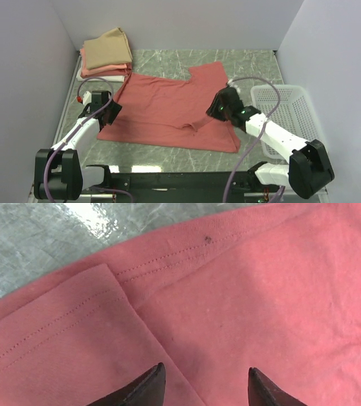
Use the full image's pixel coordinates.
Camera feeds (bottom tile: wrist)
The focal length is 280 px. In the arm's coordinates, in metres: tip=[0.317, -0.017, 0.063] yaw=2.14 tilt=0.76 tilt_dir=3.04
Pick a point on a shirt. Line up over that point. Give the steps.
Shirt: pixel (289, 288)
Spot straight below the gripper: (170, 344)
Offset right in the image ~ 0.103 m
Offset up in the image ~ 0.033 m
Image right, in the arm's axes = (cos(yaw), sin(yaw)) = (cos(2.14), sin(2.14)) = (-0.539, 0.842)
Image up, in the arm's axes = (-sin(yaw), cos(yaw)) = (-0.842, -0.539)
Move = offset right * image right + offset up * image up = 0.103 * (-0.539, 0.842) + 0.033 * (-0.842, -0.539) = (-0.083, 0.069) m
New position = tip + move = (0.317, -0.017) + (-0.083, 0.069) = (0.234, 0.052) m
Length of the move = sqrt((-0.083)**2 + 0.069**2) = 0.108 m
Lined up before the move (within 0.02 m)? 0.108 >= 0.02, so no
